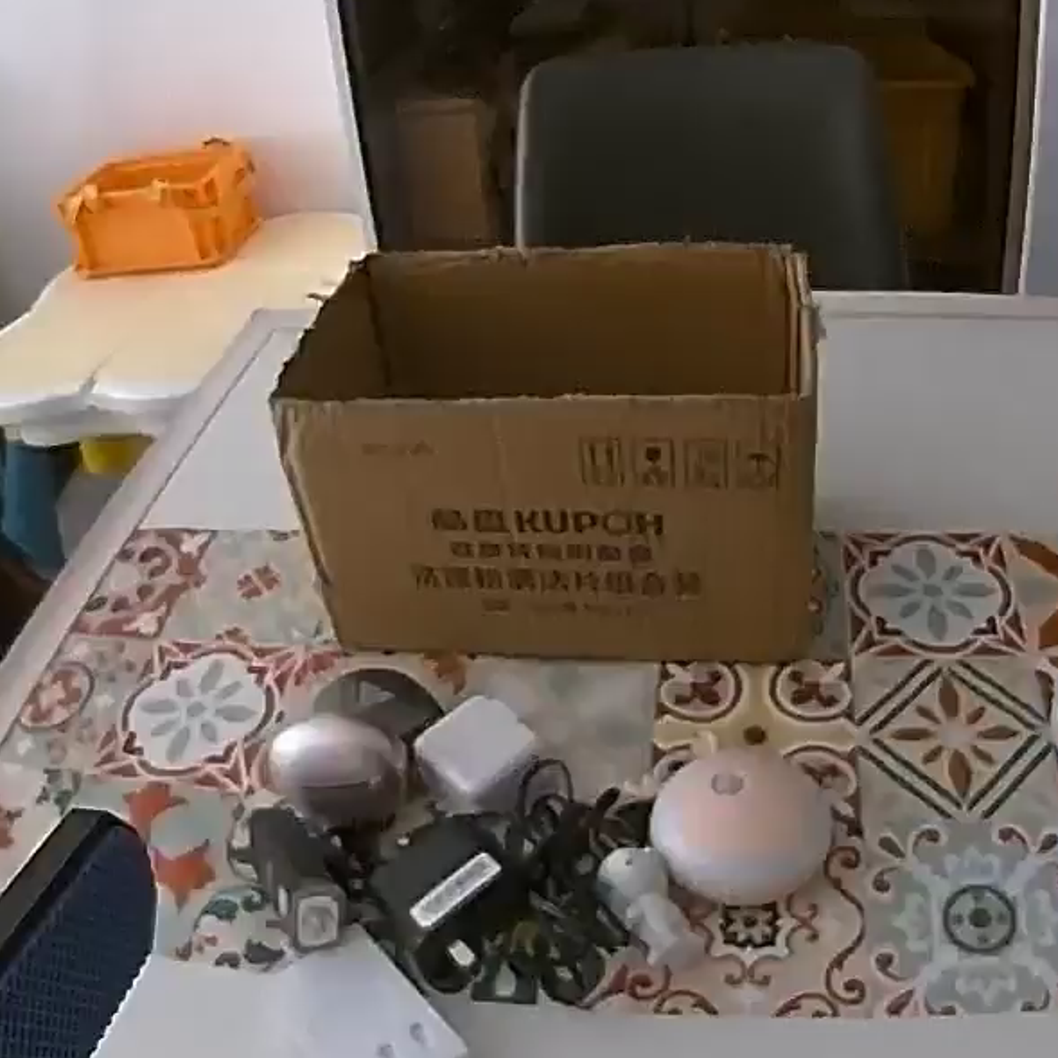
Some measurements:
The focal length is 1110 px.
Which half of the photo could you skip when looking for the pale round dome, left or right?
left

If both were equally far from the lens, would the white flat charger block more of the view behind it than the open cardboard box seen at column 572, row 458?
no

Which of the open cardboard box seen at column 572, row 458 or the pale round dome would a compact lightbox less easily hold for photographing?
the open cardboard box

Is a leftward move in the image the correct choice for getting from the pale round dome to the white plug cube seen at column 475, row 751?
yes

